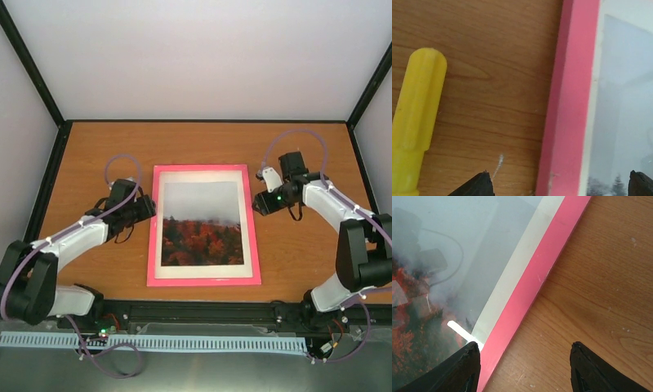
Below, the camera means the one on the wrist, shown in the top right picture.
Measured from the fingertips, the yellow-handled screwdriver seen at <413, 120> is 0.082 metres away.
